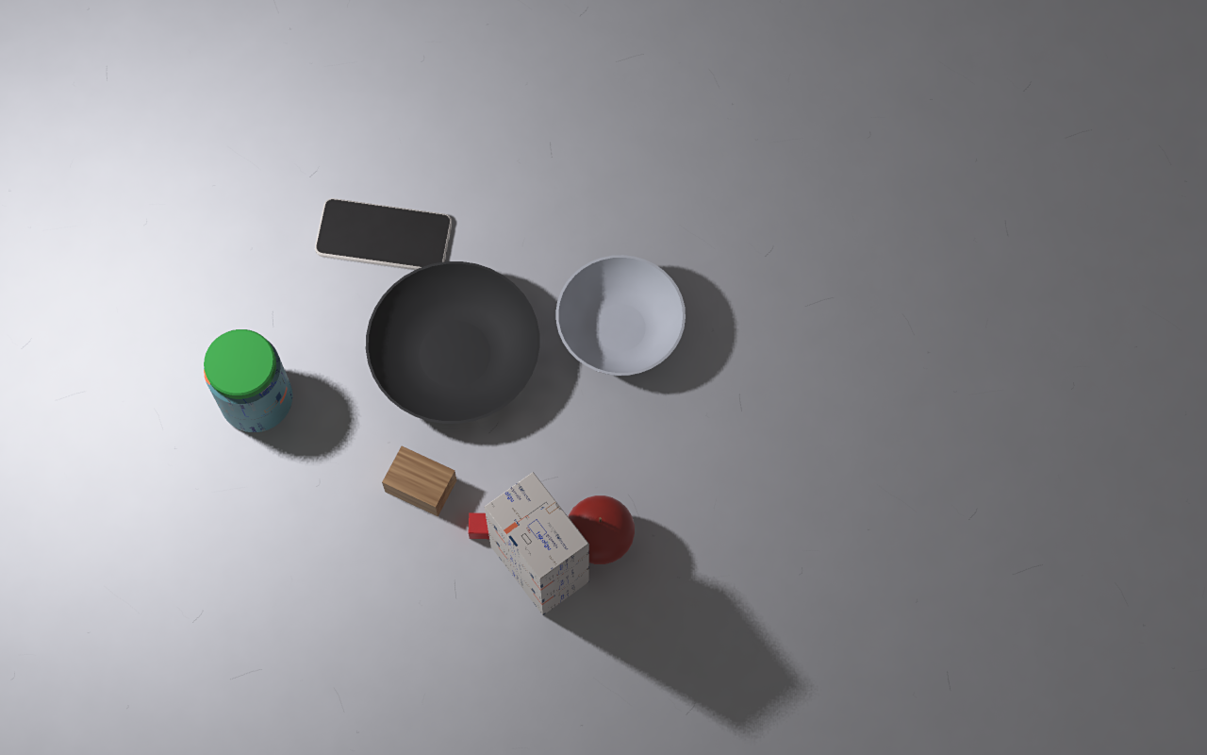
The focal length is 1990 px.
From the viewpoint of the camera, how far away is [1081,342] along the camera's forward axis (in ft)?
7.336

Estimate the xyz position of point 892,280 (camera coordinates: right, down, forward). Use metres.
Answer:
(0.329, -0.110, 2.260)

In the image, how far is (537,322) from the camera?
2192 millimetres

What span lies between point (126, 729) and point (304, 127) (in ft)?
2.354

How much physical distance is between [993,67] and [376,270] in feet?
2.518

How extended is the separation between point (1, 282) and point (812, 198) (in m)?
0.930

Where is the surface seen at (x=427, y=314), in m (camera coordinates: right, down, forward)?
(-0.198, -0.071, 2.233)

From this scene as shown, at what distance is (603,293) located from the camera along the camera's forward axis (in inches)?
88.27

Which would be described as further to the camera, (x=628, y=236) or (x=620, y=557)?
(x=628, y=236)

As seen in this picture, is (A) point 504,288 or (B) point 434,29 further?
(B) point 434,29

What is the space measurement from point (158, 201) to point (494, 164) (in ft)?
1.274

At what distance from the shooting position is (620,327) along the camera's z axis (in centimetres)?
223.2

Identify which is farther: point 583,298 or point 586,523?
point 583,298

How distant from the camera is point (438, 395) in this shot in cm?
220.1

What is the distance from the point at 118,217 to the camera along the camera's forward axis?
2278 millimetres

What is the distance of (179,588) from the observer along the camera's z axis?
83.83 inches

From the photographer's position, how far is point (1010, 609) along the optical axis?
6.988 feet
